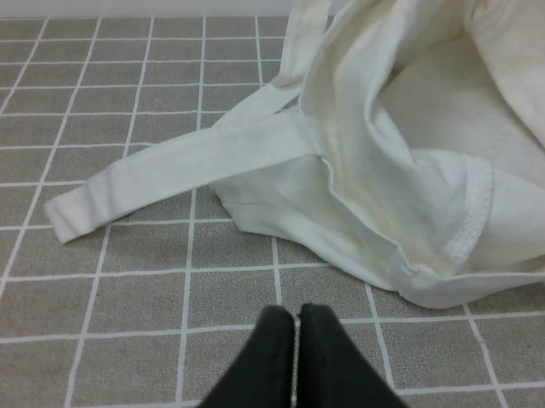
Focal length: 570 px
checking depth order, the surface at (30,24) or the bag near (448,159) nearer the camera? -> the bag near (448,159)
Quick one: depth of the surface at (479,210), in cm? -> 24.5 cm
How far back from the lens is the surface at (59,299), in cm? -> 28.7 cm
Along the viewing direction, how far away is the surface at (393,93), in cm? -> 40.9 cm
How far is the surface at (393,93) away from the bag near (448,159), in cm? -> 17.1 cm
Tell me how far into the scene the surface at (445,320) sits, measured from the camera. (Unit: cm) -> 28.3 cm
